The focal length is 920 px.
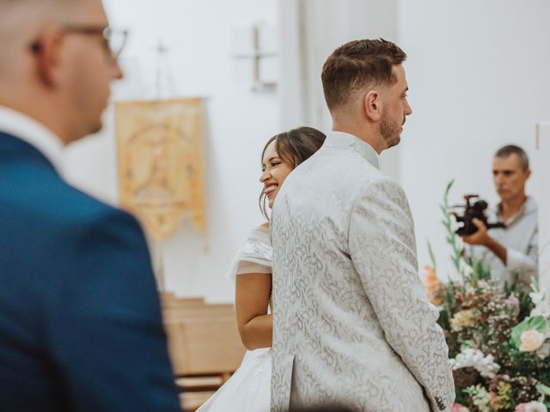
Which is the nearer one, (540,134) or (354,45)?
(354,45)

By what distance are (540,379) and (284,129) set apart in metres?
2.24

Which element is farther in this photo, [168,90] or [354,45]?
[168,90]

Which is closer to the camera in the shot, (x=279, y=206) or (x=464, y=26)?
(x=279, y=206)

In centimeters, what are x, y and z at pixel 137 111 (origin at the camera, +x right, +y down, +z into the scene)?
(-154, -106, 1023)

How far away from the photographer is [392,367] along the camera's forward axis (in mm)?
2205

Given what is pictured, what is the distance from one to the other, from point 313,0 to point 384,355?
11.2ft

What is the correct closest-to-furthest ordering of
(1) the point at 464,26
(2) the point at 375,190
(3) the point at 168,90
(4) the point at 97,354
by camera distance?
(4) the point at 97,354 → (2) the point at 375,190 → (1) the point at 464,26 → (3) the point at 168,90

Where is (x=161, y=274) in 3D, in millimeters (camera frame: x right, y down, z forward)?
(-1303, 788, 10570)

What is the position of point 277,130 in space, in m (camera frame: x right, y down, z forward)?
(0.02, -0.87, 10.53)

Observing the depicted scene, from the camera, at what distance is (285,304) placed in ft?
7.70

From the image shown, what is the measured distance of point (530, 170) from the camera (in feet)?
18.4

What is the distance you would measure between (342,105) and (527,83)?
3.51m

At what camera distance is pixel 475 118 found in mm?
6027

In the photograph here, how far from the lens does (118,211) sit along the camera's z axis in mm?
982

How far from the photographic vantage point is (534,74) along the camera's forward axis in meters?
5.60

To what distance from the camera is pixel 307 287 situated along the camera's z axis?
7.47ft

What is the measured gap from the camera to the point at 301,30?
5285 mm

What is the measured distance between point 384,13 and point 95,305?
4183 mm

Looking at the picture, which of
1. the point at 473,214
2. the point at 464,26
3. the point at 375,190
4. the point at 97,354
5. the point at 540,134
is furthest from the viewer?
the point at 464,26

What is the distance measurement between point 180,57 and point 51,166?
973 cm

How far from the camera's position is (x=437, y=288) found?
3.76 meters

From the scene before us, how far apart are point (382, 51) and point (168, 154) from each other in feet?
26.0
